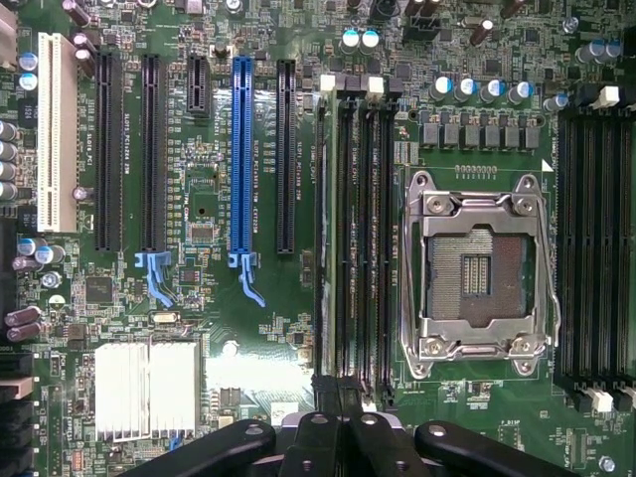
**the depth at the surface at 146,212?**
18.4 cm

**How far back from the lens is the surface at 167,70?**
18.5 cm

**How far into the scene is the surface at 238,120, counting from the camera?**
18.3 cm

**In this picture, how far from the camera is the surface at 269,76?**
19.0 cm

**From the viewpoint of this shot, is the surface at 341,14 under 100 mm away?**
no

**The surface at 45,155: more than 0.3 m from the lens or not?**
no

